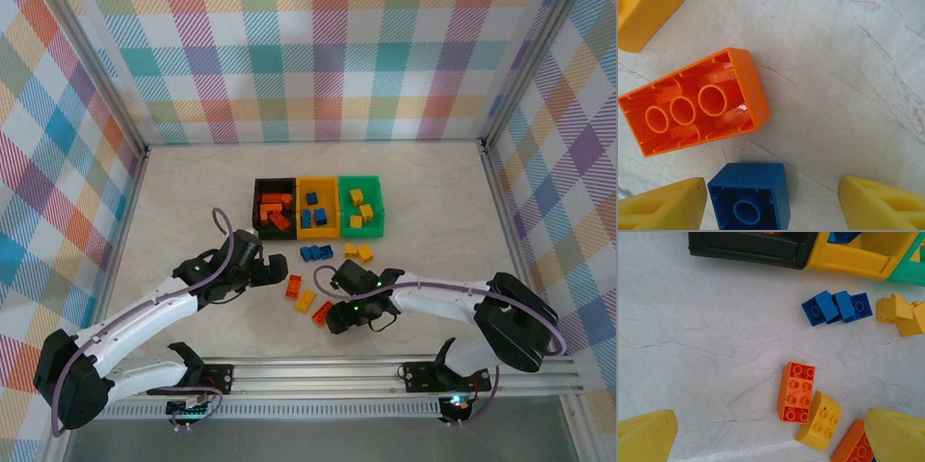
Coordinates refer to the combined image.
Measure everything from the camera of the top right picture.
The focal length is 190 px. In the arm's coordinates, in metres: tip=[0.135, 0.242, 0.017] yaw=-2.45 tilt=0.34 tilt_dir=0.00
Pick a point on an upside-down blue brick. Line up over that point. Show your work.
Upside-down blue brick: pixel (750, 199)
Spot straight below the gripper: (772, 186)
Error right in the picture ≈ -0.008 m
Error up in the picture ≈ 0.000 m
Picture right, in the arm's axes = (cos(yaw), sin(yaw)) = (cos(-2.45), sin(-2.45)) = (-0.770, -0.638)
Picture up, in the arm's axes = (-sin(yaw), cos(yaw)) = (0.638, -0.770)
Move = error right * picture right + error up * picture up = -0.008 * (-0.770, -0.638) + 0.000 * (0.638, -0.770) = (0.006, 0.005) m
Goal = tip + move = (0.135, 0.242) + (0.006, 0.005) = (0.141, 0.247) m
Distance to move = sqrt(0.006^2 + 0.005^2) = 0.008 m
Lined up before the move (within 0.02 m)? 0.008 < 0.02, so yes
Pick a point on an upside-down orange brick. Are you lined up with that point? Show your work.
Upside-down orange brick: pixel (694, 115)
Spot straight below the gripper: (772, 186)
Error right in the picture ≈ -0.031 m
Error up in the picture ≈ 0.038 m
Picture right, in the arm's axes = (cos(yaw), sin(yaw)) = (cos(-2.45), sin(-2.45)) = (-0.770, -0.638)
Picture up, in the arm's axes = (-sin(yaw), cos(yaw)) = (0.638, -0.770)
Move = error right * picture right + error up * picture up = -0.031 * (-0.770, -0.638) + 0.038 * (0.638, -0.770) = (0.048, -0.009) m
Goal = tip + move = (0.135, 0.242) + (0.048, -0.009) = (0.183, 0.233) m
Distance to move = sqrt(0.048^2 + (-0.009)^2) = 0.049 m
Lined up (within 0.02 m)? 0.049 >= 0.02, so no
